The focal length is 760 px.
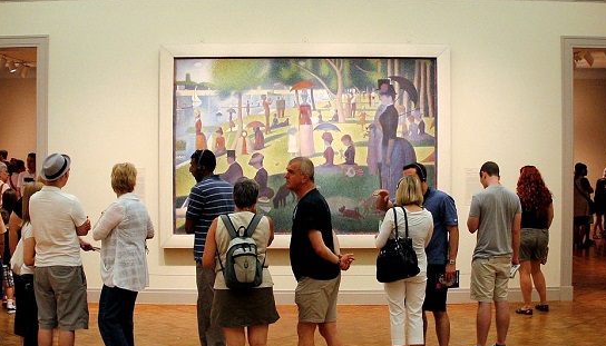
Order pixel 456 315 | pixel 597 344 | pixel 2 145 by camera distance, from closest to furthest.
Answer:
pixel 597 344, pixel 456 315, pixel 2 145

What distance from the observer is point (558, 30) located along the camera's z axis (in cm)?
1005

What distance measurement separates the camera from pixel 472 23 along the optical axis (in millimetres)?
9936

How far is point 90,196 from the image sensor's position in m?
9.85

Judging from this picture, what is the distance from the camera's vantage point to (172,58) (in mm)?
9745

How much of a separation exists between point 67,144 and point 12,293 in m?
2.06

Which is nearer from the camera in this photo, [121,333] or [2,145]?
[121,333]

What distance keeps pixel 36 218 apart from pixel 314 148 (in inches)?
171

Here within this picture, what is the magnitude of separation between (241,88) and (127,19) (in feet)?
5.77

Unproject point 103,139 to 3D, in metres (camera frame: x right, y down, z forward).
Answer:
(-2.59, -0.44, 9.88)

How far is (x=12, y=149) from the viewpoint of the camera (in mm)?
17127

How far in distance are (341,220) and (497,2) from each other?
3.55 m

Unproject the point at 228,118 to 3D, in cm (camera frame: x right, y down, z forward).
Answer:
(-95, -70, 972)

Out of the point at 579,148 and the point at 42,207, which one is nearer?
the point at 42,207

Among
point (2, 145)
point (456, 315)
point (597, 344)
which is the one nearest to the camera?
point (597, 344)

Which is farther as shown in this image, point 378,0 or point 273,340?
point 378,0

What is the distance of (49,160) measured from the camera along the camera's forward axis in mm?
6014

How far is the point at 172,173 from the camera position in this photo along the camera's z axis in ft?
31.9

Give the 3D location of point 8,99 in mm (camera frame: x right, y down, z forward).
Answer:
(-6551, -1644, 16950)

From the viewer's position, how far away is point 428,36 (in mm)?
9869

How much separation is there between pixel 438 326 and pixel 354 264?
3228mm

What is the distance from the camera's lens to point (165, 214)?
32.0 feet

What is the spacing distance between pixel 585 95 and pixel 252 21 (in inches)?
442
